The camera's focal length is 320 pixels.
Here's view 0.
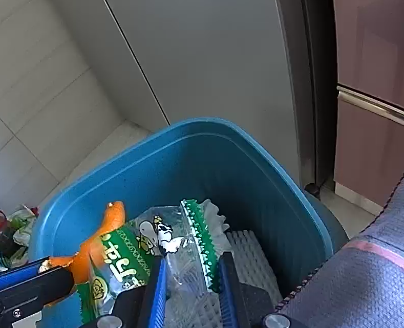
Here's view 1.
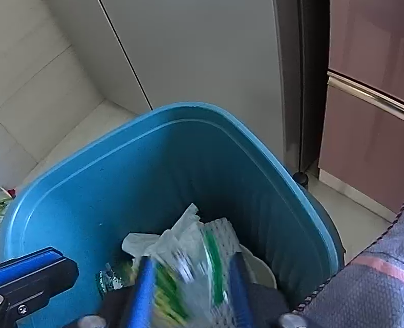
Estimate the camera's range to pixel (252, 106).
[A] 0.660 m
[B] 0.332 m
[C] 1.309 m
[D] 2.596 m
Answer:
A
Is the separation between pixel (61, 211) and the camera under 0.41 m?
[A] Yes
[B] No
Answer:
A
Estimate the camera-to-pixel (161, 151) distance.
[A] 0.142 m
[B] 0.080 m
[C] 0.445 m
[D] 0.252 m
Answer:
D
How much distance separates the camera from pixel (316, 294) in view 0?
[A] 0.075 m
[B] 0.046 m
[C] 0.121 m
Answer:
C
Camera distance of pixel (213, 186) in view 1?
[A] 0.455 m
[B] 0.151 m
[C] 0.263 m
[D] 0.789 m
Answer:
C
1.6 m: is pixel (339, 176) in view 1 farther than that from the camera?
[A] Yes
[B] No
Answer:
B
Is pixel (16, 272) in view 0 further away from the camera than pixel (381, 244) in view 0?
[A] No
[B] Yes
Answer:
B
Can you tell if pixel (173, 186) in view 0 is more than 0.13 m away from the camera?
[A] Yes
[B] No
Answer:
A
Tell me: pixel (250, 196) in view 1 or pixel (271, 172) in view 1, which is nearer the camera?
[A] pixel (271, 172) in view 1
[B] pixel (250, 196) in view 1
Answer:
A
